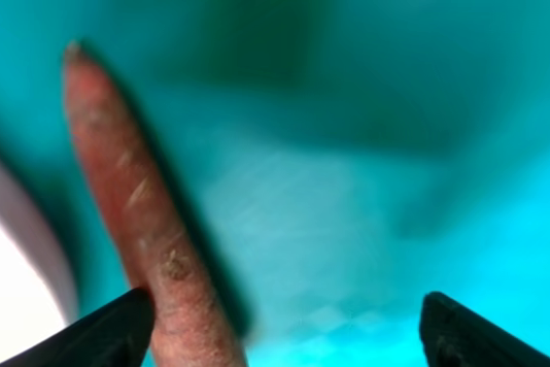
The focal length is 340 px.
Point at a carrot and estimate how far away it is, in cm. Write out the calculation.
Pixel: (195, 344)
Opposite edges: (108, 230), (171, 201)
Size in the image = √((171 - 108)² + (230 - 201)²) = 69 px
True size ≈ 1.9 cm
Distance from the camera = focal length × true size / size in the image = 340 × 1.9 / 69 = 9.4 cm
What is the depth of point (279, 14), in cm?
7.4
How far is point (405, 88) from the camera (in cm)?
8.2
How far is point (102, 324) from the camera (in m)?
0.071
